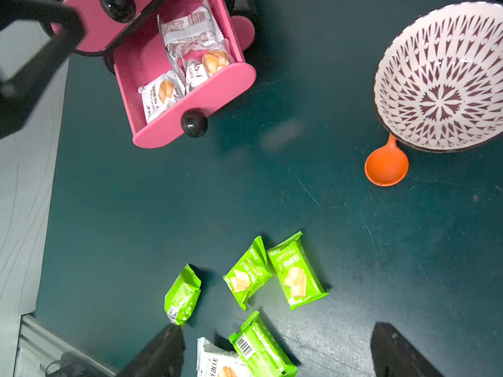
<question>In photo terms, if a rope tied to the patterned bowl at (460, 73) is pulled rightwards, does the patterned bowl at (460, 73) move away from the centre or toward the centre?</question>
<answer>away from the centre</answer>
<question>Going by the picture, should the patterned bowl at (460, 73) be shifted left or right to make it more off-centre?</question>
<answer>right</answer>
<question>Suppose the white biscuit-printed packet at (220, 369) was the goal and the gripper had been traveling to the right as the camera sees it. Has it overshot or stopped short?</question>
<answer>overshot</answer>
